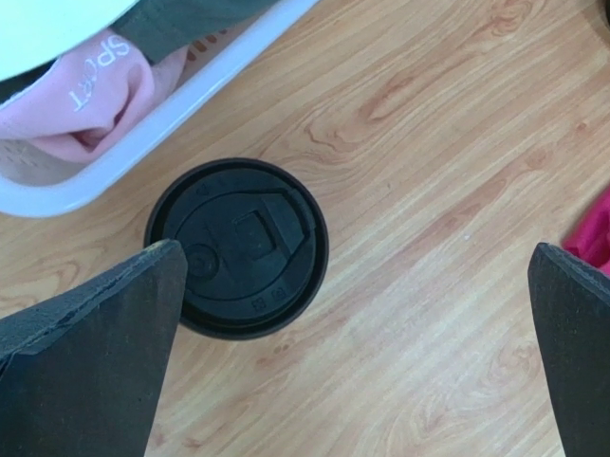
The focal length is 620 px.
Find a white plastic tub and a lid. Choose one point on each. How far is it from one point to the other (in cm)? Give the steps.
White plastic tub: pixel (28, 185), depth ~ 27.2 cm
Lid: pixel (234, 210), depth ~ 29.2 cm
Offset in the image plane ~ 8.8 cm
Depth offset = 29.2 - 27.2 = 2.0 cm
Total distance = sqrt(offset in the image plane**2 + depth offset**2) = sqrt(8.8**2 + 2.0**2) = 9.0 cm
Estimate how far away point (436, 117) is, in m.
0.446
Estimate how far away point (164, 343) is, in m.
0.136
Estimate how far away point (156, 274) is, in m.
0.130
